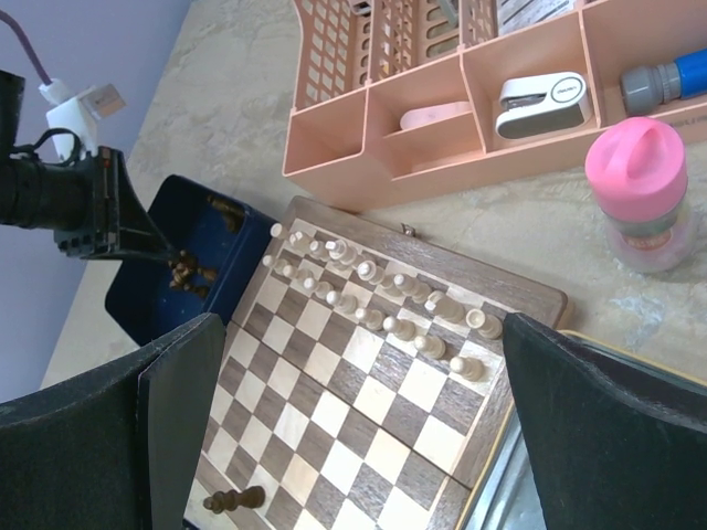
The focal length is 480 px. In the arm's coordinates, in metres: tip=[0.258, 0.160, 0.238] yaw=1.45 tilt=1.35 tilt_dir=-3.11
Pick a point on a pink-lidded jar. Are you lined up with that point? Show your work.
Pink-lidded jar: at (635, 159)
Going straight down, the gripper lands at: (553, 404)
Offset right in the image ≈ 0.083 m
Offset up in the image ≈ 0.085 m
Image right, in the arm's axes = (cos(yaw), sin(yaw)) = (cos(1.45), sin(1.45)) = (0.121, 0.993)
Image up, in the arm's axes = (-sin(yaw), cos(yaw)) = (-0.993, 0.121)
Move = offset right × image right + offset up × image up = 0.083 × (0.121, 0.993) + 0.085 × (-0.993, 0.121) = (-0.074, 0.093) m
Goal = tip + move = (0.258, 0.160) + (-0.074, 0.093) = (0.184, 0.253) m
Distance to move = √((-0.074)² + 0.093²) = 0.119 m
Lined up (within 0.02 m)? 0.119 ≥ 0.02, so no
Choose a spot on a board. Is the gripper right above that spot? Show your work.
Board: at (352, 427)
Going straight down, the gripper lands at: (553, 404)
Offset right in the image ≈ -0.145 m
Offset up in the image ≈ -0.009 m
Image right, in the arm's axes = (cos(yaw), sin(yaw)) = (cos(1.45), sin(1.45)) = (0.121, 0.993)
Image up, in the arm's axes = (-sin(yaw), cos(yaw)) = (-0.993, 0.121)
Move = offset right × image right + offset up × image up = -0.145 × (0.121, 0.993) + (-0.009) × (-0.993, 0.121) = (-0.009, -0.145) m
Goal = tip + move = (0.258, 0.160) + (-0.009, -0.145) = (0.249, 0.015) m
Distance to move = √((-0.009)² + (-0.145)²) = 0.145 m
Lined up (within 0.02 m)? 0.145 ≥ 0.02, so no
